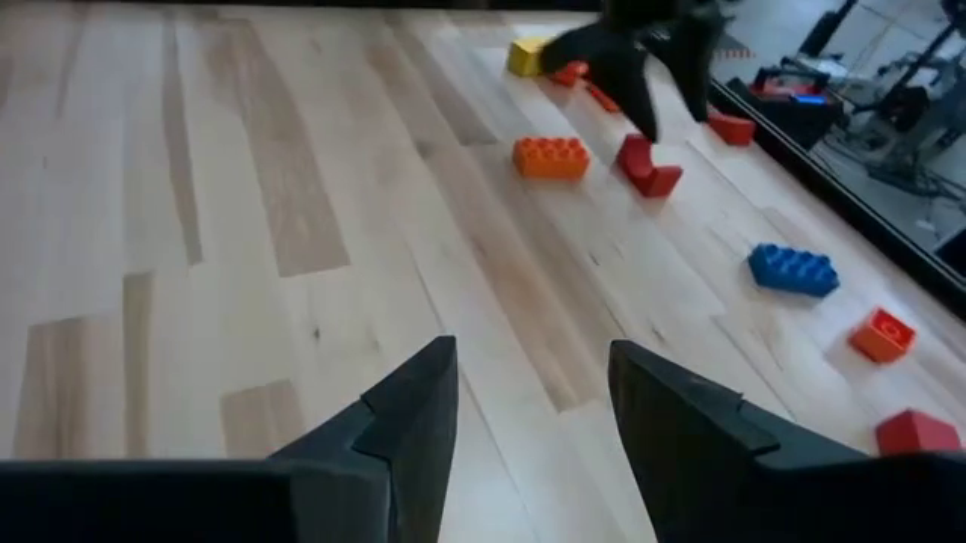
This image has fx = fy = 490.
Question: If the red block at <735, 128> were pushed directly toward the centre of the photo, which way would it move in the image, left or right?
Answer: left

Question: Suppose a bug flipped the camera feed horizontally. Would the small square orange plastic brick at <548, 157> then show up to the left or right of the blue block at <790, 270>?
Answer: right

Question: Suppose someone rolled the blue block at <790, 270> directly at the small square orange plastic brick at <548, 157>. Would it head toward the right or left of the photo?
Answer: left

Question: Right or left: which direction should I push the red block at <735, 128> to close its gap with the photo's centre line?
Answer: left

